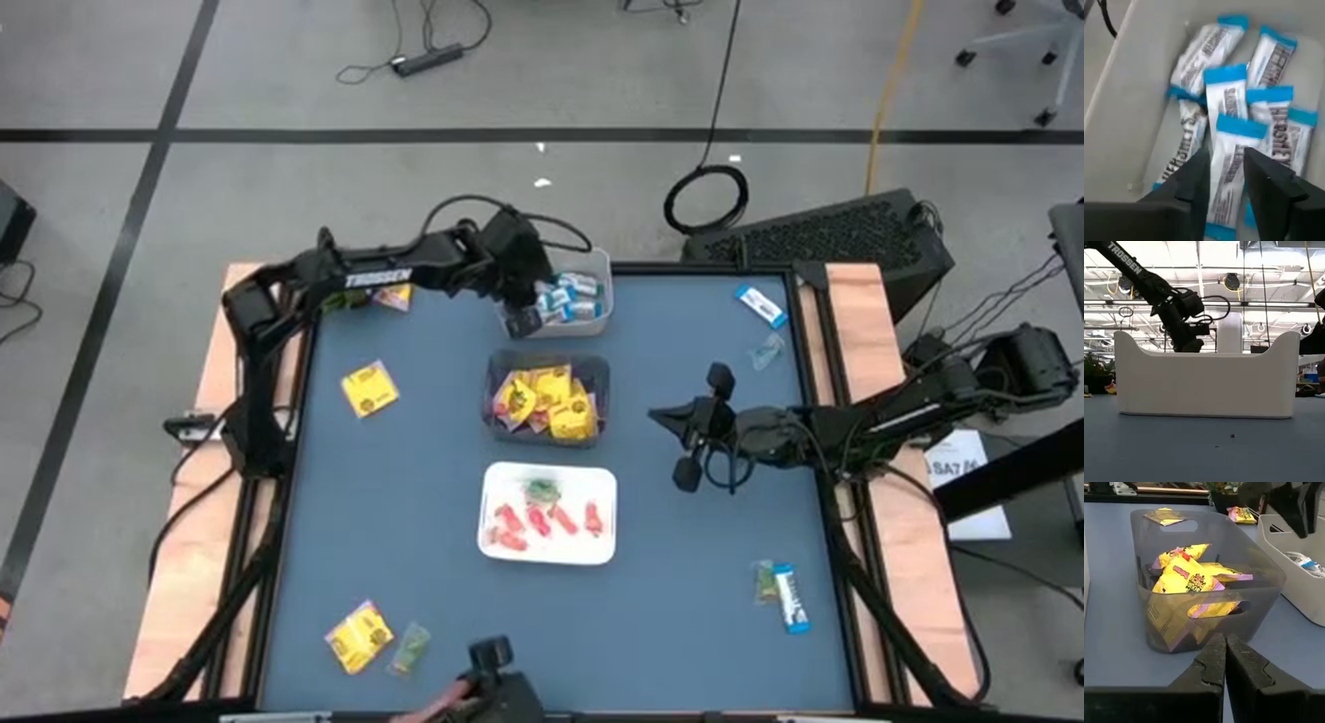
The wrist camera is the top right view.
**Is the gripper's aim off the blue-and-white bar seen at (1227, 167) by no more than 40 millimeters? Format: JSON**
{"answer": true}

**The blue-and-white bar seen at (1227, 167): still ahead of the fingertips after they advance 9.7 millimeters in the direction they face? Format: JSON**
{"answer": true}

